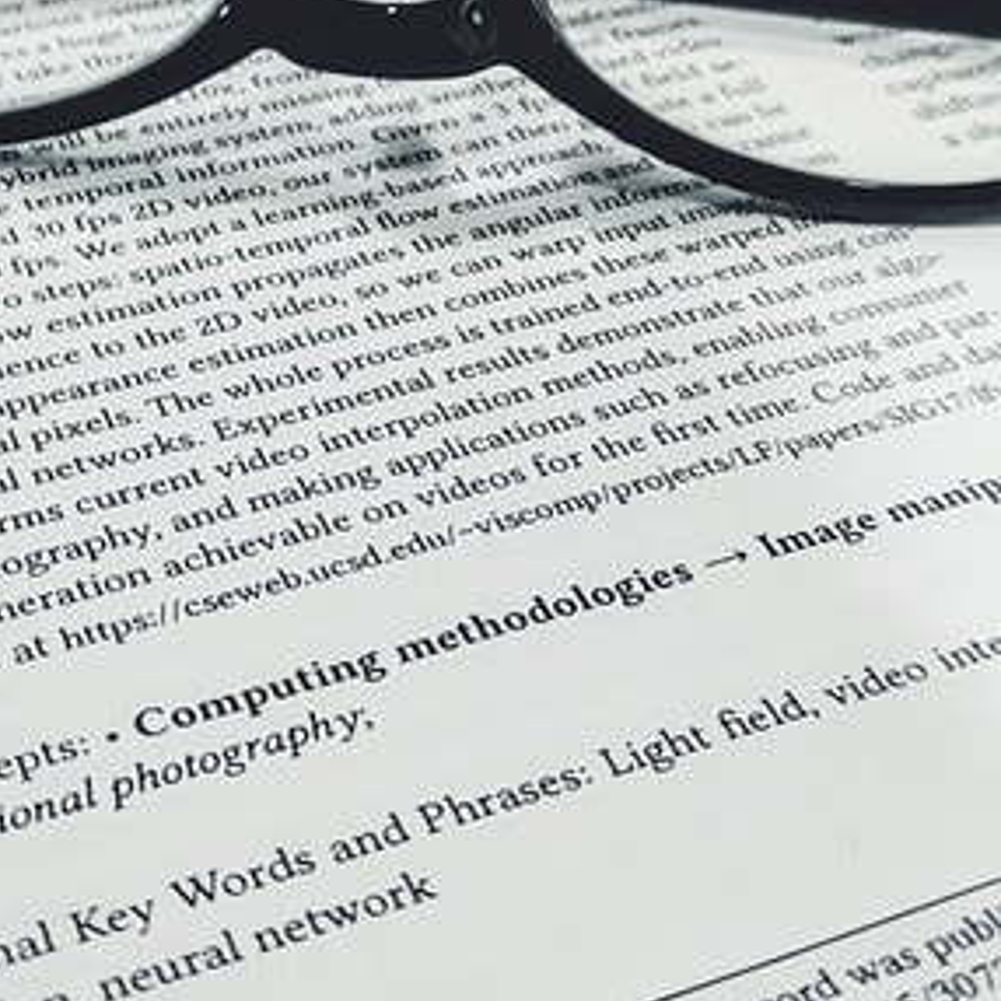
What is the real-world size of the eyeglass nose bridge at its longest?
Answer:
1.8 centimetres
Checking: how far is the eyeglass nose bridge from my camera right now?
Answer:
30.0 centimetres
